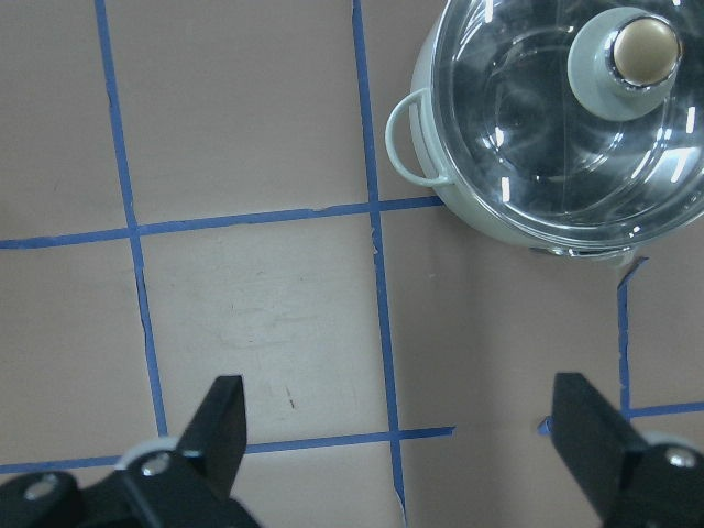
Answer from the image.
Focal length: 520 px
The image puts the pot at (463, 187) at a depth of fourteen inches.
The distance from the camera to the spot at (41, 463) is twenty-one inches.
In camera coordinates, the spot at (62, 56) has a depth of nineteen inches.
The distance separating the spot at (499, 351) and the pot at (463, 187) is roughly nine inches.
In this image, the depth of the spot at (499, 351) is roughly twenty inches.
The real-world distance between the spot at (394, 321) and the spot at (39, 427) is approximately fifteen inches.
